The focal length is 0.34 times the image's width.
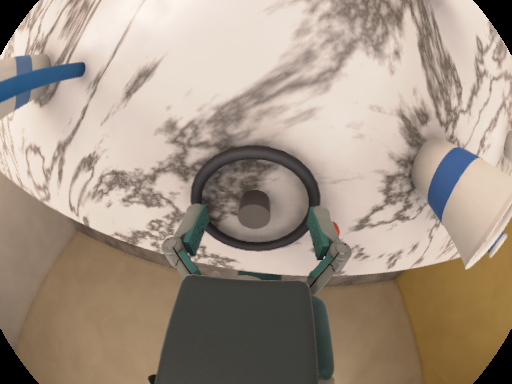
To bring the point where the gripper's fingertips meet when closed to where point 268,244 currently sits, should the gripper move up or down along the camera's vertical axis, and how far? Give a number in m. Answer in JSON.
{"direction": "down", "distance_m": 0.037}

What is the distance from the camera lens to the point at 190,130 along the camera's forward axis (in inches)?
4.68

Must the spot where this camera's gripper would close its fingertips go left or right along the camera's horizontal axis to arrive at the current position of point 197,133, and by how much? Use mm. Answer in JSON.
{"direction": "left", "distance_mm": 45}

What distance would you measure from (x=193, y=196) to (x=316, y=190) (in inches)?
3.77

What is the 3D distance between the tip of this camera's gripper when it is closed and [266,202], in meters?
0.02

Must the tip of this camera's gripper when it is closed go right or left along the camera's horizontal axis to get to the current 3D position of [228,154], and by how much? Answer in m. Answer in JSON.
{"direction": "left", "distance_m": 0.019}

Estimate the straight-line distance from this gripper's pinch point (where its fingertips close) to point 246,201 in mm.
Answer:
18

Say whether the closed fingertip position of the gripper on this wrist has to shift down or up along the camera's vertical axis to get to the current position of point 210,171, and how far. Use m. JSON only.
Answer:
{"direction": "up", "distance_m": 0.029}

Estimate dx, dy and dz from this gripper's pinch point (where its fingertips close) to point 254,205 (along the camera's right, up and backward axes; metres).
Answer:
(-0.002, 0.005, -0.009)

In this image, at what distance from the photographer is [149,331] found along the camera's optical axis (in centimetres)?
106.6

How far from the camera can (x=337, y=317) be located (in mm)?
1477

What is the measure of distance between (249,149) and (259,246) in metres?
0.10

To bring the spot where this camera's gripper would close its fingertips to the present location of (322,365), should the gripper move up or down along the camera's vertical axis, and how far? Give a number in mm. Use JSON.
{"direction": "down", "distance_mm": 36}

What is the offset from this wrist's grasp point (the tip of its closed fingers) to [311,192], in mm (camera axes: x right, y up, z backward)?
(40, 14, -7)

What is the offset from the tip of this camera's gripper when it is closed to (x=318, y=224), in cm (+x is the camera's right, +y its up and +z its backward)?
(3.6, -0.5, 2.1)

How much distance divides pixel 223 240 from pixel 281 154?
0.10 m

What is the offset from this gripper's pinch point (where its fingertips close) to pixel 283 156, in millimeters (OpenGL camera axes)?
(17, 38, 7)

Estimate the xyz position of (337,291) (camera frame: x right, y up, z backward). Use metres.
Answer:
(1.017, -1.242, -1.772)

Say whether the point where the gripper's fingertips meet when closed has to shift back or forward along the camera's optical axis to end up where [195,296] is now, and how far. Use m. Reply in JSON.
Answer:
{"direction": "back", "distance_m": 0.087}

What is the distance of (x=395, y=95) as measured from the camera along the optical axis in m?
0.09
